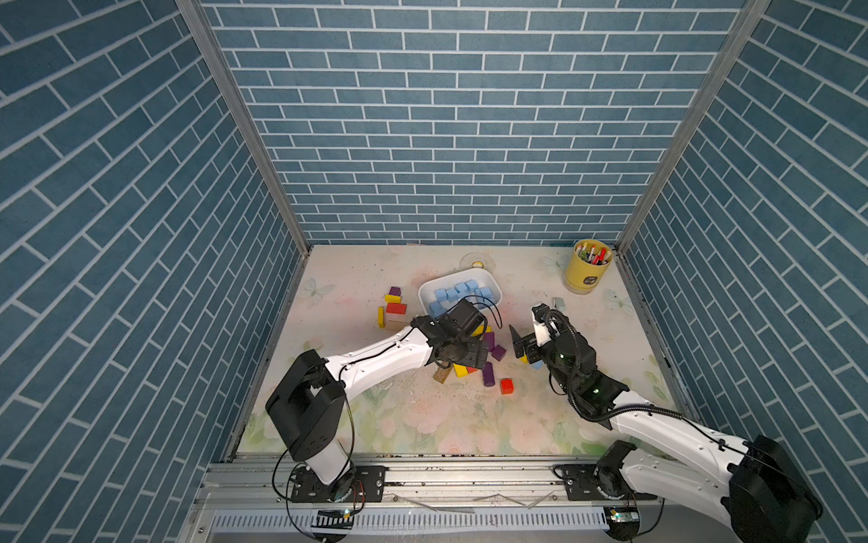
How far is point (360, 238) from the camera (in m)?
1.243
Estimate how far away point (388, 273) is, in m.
1.158
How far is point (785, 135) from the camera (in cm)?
66.0
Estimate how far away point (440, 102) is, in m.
0.874
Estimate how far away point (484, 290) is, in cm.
107.5
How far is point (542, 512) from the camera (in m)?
0.722
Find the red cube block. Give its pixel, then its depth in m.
(507, 384), 0.881 m
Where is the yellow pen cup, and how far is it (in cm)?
(591, 258), 106.8 cm
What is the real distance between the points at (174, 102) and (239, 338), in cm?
56.1
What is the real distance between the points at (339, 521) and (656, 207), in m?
1.238
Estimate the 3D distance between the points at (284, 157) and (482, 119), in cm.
59.3
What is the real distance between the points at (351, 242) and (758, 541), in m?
1.230
